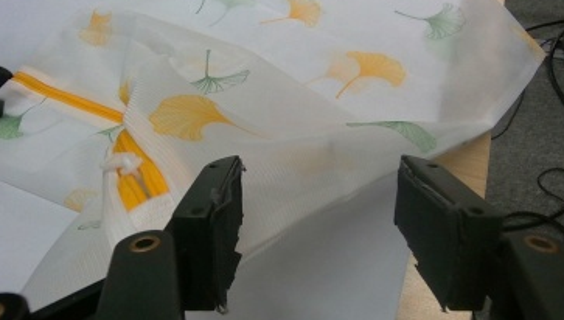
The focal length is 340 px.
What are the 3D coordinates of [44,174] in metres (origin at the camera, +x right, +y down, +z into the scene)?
(-0.183, 0.011, 0.264)

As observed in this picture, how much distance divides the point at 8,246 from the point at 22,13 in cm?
34.1

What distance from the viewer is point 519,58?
26.2 centimetres

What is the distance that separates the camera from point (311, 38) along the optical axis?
308 millimetres

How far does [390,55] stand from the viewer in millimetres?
281

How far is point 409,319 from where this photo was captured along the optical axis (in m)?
0.183

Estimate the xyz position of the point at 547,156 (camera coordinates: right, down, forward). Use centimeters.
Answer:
(74.2, -1.1, 91.5)

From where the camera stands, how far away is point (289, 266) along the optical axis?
0.674 feet

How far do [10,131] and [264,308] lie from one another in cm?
26.9

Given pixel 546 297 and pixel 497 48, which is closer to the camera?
pixel 546 297

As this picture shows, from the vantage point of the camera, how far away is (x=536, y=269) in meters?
0.059

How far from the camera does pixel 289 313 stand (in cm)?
19.4

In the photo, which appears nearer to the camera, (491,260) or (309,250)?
(491,260)

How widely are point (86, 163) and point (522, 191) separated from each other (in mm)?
999

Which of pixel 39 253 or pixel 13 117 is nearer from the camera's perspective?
pixel 39 253

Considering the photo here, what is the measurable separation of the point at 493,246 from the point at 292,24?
0.295 m

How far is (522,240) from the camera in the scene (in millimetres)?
67

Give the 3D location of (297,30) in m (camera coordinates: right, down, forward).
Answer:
(0.015, -0.122, 0.317)

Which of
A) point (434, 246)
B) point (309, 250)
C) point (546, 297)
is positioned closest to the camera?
point (546, 297)

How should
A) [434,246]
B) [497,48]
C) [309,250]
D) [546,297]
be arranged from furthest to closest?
[497,48]
[309,250]
[434,246]
[546,297]

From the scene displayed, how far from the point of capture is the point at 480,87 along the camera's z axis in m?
0.252

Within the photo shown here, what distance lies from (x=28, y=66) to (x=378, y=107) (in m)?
0.342

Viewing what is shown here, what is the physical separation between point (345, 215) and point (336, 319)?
0.201 ft
